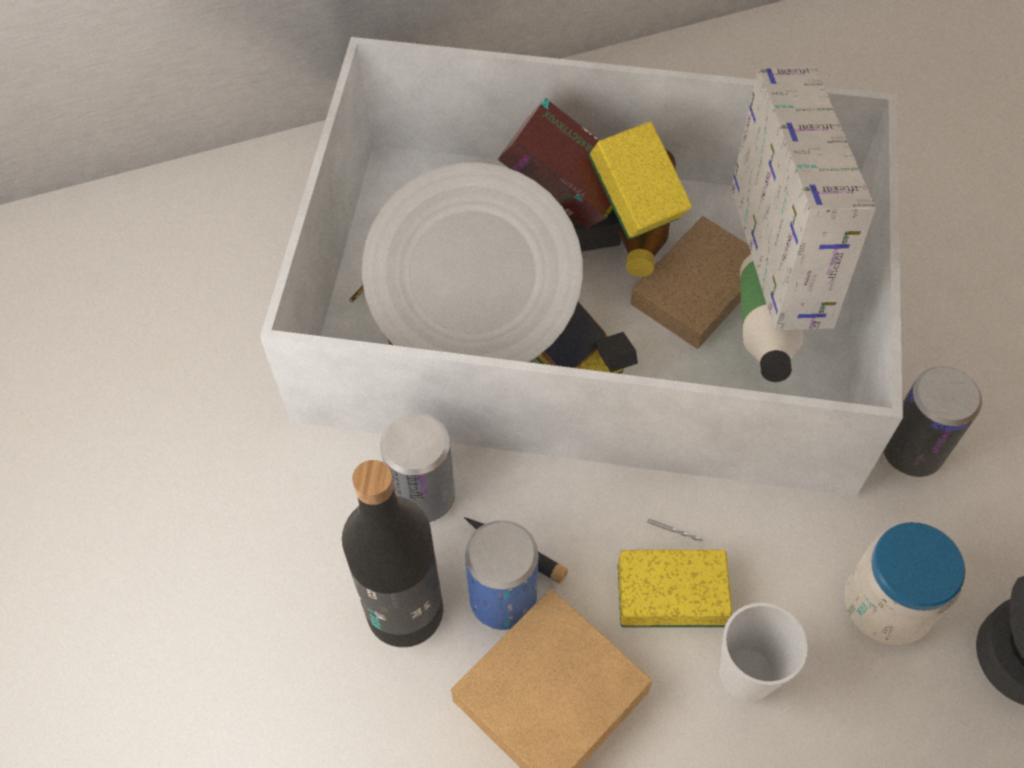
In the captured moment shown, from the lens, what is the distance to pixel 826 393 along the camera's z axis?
4.182ft

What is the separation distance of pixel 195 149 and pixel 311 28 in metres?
0.220

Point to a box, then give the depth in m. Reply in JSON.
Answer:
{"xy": [694, 283], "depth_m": 1.309}

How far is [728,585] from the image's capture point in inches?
44.55

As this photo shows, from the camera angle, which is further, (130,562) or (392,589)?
(130,562)

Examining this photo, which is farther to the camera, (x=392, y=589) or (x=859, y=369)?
(x=859, y=369)

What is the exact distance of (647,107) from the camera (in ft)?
4.358

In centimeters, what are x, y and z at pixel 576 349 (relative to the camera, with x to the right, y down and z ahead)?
(6.8, -3.6, 124.5)

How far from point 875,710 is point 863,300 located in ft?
1.399

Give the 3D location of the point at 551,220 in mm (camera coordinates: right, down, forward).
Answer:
(41, -170, 1226)

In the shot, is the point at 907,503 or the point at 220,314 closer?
the point at 907,503

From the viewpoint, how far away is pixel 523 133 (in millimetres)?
1251

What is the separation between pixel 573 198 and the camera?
1278mm

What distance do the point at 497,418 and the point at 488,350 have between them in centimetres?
7.2

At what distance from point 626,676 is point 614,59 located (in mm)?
823

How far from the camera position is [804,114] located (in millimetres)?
1136

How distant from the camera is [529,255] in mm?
1231

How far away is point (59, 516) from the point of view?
3.969 ft
